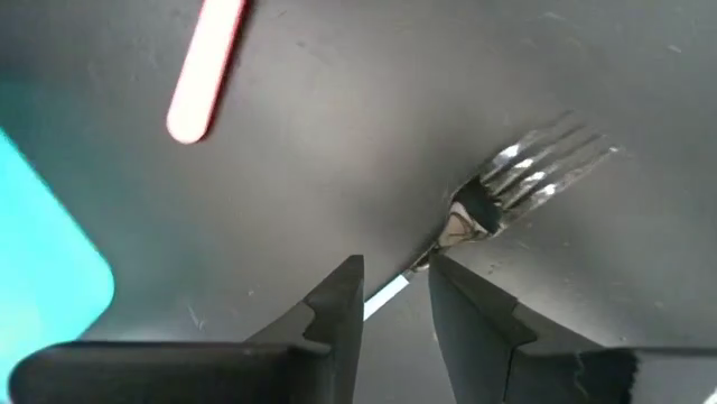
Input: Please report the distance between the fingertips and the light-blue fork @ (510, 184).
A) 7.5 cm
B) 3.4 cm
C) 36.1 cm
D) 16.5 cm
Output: A)
